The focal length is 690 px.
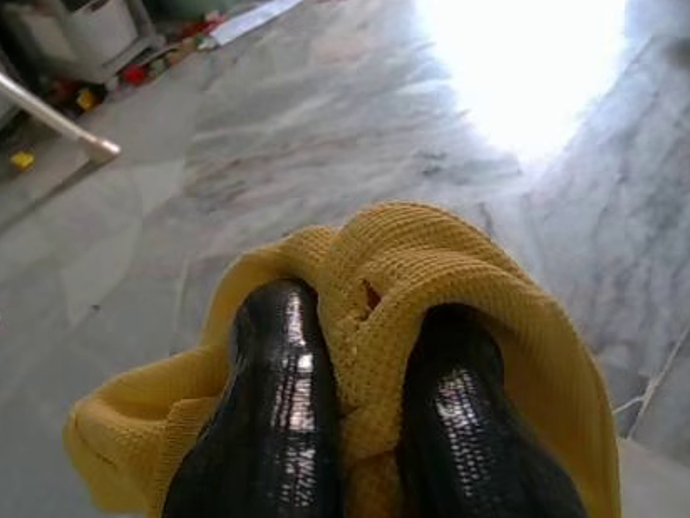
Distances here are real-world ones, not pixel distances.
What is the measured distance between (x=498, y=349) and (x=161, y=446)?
0.168ft

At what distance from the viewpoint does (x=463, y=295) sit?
0.241 ft

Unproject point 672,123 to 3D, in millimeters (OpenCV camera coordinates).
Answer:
(555, -230, 1203)

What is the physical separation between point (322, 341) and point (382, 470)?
0.01 metres

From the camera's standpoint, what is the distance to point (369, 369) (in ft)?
0.22

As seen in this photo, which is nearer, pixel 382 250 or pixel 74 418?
pixel 382 250

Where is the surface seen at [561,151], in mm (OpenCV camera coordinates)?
(374, -185, 1217)

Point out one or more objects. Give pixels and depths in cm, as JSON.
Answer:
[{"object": "yellow cloth", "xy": [471, 279], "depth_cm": 7.4}]

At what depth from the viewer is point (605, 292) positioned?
1.00 metres

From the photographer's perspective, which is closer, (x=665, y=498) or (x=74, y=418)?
(x=74, y=418)

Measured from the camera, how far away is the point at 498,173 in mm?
1216

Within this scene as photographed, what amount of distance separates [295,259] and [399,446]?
0.114 feet

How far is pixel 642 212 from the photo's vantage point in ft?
3.55

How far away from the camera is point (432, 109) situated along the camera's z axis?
1389 mm

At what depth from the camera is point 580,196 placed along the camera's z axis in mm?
1134

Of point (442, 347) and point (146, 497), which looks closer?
point (442, 347)

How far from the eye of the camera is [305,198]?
1283 mm

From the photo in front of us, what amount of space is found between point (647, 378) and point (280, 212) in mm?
676
